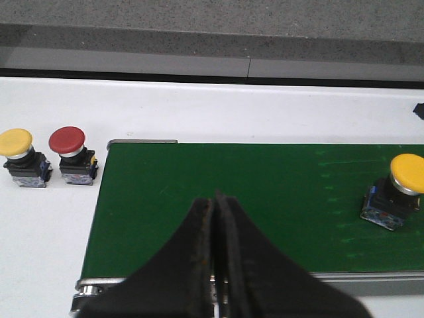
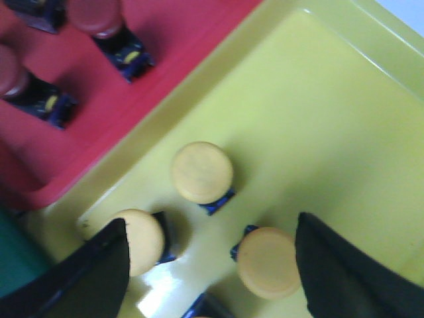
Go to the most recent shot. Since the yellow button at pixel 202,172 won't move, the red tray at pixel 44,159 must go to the right in the image to meet it.
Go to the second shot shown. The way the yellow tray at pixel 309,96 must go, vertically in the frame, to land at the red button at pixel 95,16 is up.
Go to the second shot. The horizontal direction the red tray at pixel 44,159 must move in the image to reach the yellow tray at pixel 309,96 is right.
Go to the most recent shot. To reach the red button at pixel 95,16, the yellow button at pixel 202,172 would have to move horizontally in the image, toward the left.
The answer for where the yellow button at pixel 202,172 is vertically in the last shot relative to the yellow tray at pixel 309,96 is down.
